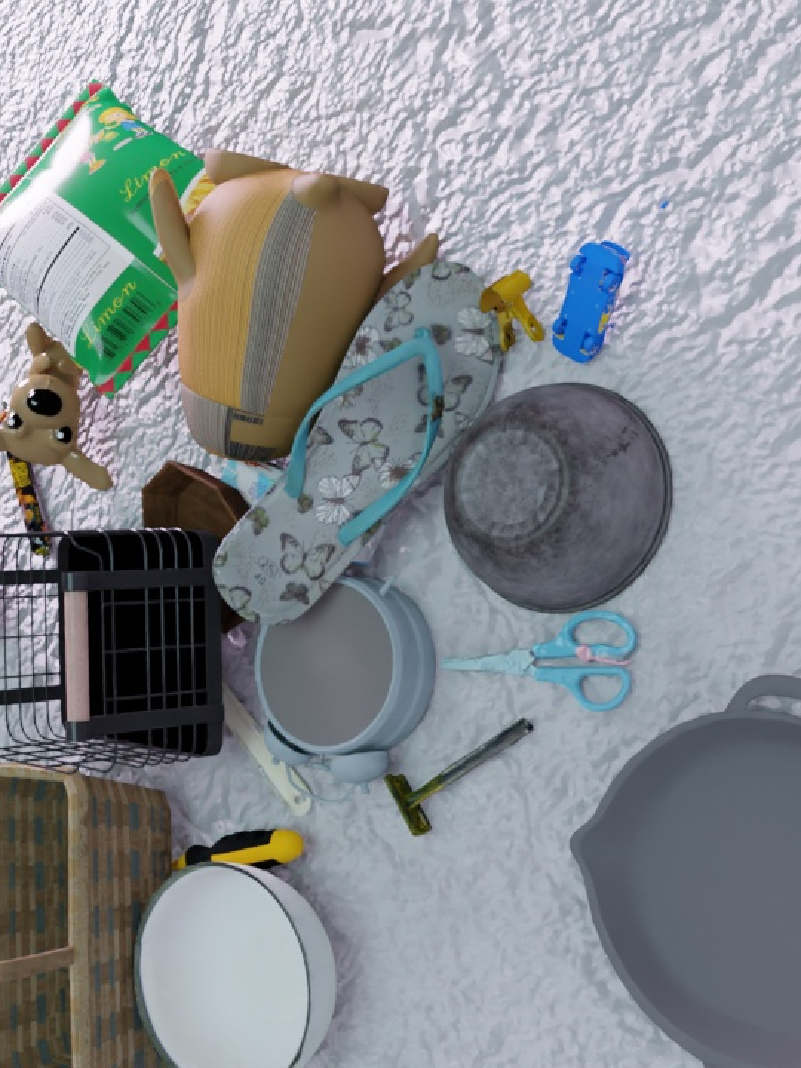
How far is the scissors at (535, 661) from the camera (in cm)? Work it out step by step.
Opposite edges: (446, 660), (615, 708)
Real span across the view ≈ 10.9 cm
Apparent span = √((615 − 446)² + (708 − 660)²) = 176 px
Focal length ≈ 1360 px
Distance = focal length × real span ÷ apparent span = 1360 × 10.9 ÷ 176 = 84.2 cm
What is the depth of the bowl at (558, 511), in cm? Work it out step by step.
Opposite edges: (560, 382), (560, 613)
Real span across the view ≈ 14.0 cm
Apparent span = 613 − 382 = 231 px
Distance = focal length × real span ÷ apparent span = 1360 × 14.0 ÷ 231 = 82.4 cm
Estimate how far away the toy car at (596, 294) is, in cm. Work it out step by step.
Opposite edges: (609, 239), (568, 359)
Real span across the view ≈ 7.8 cm
Apparent span = √((609 − 568)² + (359 − 239)²) = 127 px
Distance = focal length × real span ÷ apparent span = 1360 × 7.8 ÷ 127 = 83.5 cm
